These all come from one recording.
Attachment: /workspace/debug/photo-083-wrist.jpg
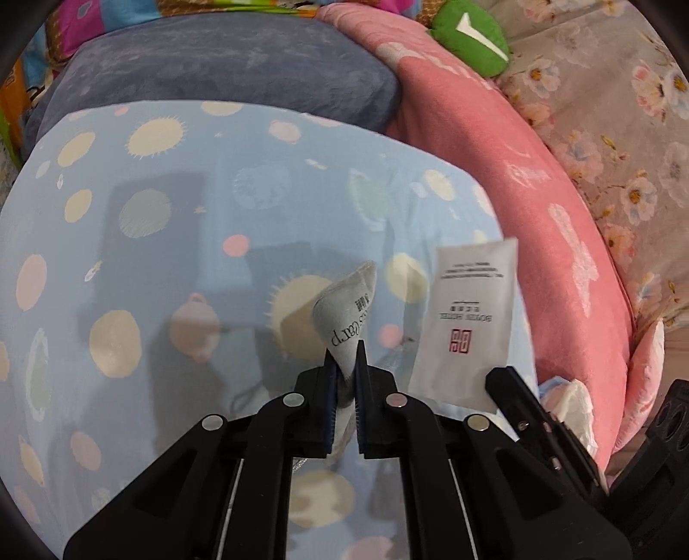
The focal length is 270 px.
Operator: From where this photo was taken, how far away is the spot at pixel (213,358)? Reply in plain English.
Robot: The spot at pixel (213,358) is at a depth of 5.9 in.
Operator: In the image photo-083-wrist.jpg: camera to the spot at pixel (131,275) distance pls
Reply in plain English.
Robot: The z-distance from the camera to the spot at pixel (131,275) is 5.6 in.
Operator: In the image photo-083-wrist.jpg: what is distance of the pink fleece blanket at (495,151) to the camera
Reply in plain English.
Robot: As far as I can tell, the pink fleece blanket at (495,151) is 14.7 in from the camera.
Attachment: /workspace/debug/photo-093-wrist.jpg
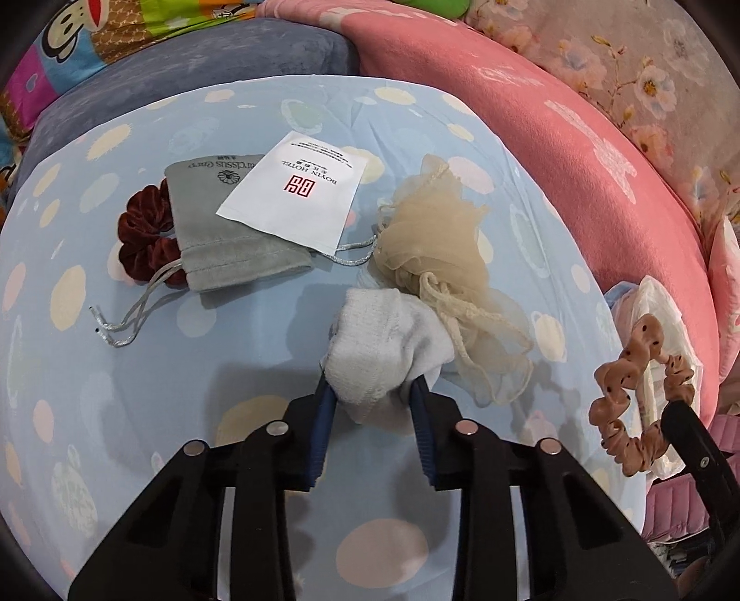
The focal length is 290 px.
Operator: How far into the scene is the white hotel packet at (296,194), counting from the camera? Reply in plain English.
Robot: The depth of the white hotel packet at (296,194) is 6.1 in.
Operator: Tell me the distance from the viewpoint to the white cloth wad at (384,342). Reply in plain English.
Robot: The z-distance from the camera to the white cloth wad at (384,342) is 4.2 in.
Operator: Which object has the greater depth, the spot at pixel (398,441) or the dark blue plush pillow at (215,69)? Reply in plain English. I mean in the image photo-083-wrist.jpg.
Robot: Given the spot at pixel (398,441) and the dark blue plush pillow at (215,69), the farther one from the lens is the dark blue plush pillow at (215,69).
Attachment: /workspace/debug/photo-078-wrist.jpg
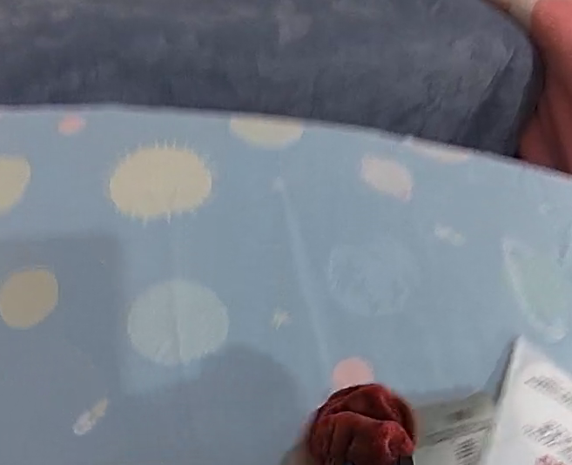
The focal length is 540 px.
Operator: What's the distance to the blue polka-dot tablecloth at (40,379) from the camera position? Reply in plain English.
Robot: The distance from the camera to the blue polka-dot tablecloth at (40,379) is 8.7 in.
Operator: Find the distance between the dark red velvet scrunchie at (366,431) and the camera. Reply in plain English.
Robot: The dark red velvet scrunchie at (366,431) is at a depth of 4.8 in.
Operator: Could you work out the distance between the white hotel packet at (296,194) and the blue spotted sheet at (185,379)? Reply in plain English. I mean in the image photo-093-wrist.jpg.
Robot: Between the white hotel packet at (296,194) and the blue spotted sheet at (185,379), the distance is 4.7 in.
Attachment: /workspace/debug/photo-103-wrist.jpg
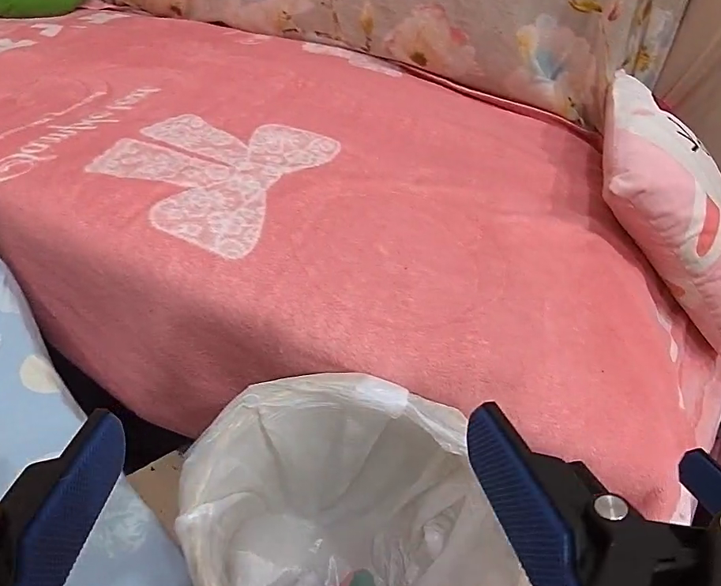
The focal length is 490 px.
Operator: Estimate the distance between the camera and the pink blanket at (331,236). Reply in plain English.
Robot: Relative to the camera, the pink blanket at (331,236) sits at a depth of 18.4 in.
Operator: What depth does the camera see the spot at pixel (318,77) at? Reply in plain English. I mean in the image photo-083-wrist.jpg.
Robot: The estimated depth of the spot at pixel (318,77) from the camera is 14.8 in.
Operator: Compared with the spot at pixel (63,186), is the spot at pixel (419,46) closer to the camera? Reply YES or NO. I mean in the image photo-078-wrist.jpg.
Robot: NO
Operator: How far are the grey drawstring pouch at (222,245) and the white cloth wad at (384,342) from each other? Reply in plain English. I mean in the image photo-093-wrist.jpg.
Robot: Measured point to point, the grey drawstring pouch at (222,245) and the white cloth wad at (384,342) are 3.6 in apart.
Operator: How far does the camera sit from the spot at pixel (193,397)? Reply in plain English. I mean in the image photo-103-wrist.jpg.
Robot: The z-distance from the camera to the spot at pixel (193,397) is 17.7 in.
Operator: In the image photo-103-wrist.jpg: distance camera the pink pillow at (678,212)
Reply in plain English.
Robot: The pink pillow at (678,212) appears at a camera distance of 20.7 in.
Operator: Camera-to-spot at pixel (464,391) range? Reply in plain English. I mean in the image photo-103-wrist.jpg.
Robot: The camera's distance to the spot at pixel (464,391) comes out to 15.0 in.
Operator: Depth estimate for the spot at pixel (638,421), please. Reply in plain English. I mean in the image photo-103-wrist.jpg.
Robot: Looking through the camera, the spot at pixel (638,421) is about 15.5 in away.
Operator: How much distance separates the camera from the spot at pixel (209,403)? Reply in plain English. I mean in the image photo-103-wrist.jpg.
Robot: The spot at pixel (209,403) appears at a camera distance of 17.6 in.
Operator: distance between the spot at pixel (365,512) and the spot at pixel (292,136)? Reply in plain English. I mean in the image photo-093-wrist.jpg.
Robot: A string stretched from the spot at pixel (365,512) to the spot at pixel (292,136) would measure 9.9 in.
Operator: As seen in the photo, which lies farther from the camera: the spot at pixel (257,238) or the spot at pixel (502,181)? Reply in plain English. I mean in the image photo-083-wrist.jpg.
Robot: Of the two, the spot at pixel (257,238) and the spot at pixel (502,181), the farther is the spot at pixel (502,181).
